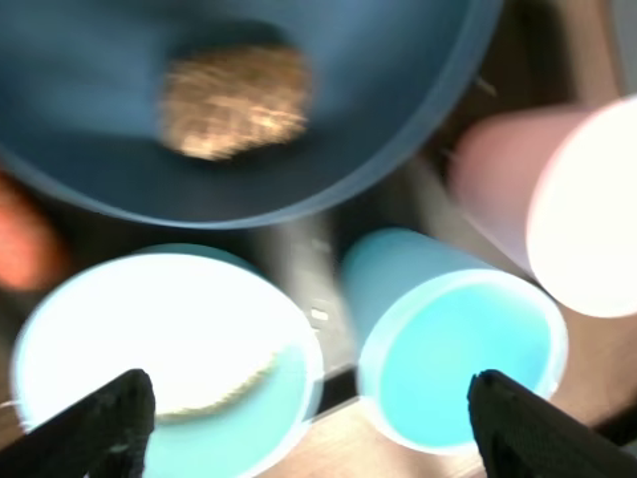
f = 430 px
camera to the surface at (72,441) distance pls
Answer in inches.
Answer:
2.5 inches
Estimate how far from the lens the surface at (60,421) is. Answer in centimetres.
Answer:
6.7 centimetres
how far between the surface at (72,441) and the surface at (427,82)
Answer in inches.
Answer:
6.1 inches
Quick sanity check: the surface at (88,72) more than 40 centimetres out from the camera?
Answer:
No
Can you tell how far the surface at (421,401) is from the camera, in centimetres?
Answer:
18.1 centimetres
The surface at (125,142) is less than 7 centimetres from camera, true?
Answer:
No
